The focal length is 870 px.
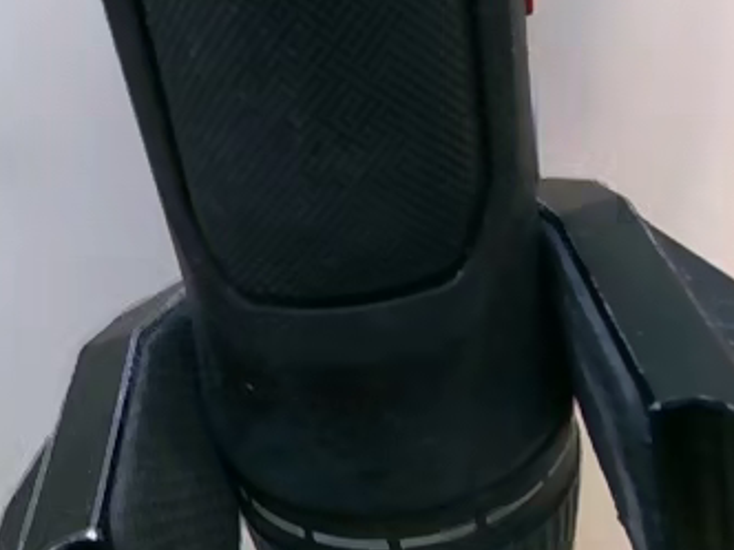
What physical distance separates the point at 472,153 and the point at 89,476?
1.49 inches

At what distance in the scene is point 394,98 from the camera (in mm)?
63

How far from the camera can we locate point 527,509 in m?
0.084

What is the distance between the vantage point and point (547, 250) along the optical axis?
78mm

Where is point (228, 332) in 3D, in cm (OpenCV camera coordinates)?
(-1.2, 0.5, 7.3)

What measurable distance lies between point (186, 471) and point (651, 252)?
0.144ft

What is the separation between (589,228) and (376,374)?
0.89 inches

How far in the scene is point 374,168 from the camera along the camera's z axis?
0.065m

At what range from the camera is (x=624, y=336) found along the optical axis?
2.59 inches

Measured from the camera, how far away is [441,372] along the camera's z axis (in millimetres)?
73

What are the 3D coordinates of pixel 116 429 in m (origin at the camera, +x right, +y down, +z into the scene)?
(-0.020, 0.012, 0.069)

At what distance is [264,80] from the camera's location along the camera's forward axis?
0.061 meters

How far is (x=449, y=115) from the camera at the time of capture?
0.064 metres

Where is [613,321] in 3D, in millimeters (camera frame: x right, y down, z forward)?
(18, 3, 67)

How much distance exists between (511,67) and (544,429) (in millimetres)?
35

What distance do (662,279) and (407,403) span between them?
0.023m

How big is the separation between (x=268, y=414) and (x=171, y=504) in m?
0.011

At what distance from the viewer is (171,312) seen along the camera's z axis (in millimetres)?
85
